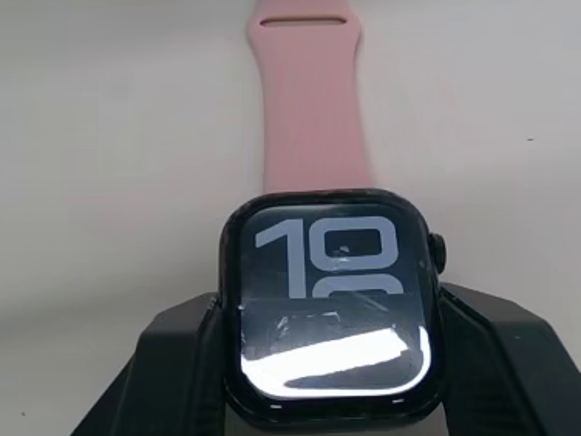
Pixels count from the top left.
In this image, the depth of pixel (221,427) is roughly 85 mm.
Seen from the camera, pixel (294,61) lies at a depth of 132 mm.
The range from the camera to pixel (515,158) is 121 mm.
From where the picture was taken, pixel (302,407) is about 82 mm away.
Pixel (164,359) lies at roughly 73 mm from the camera.
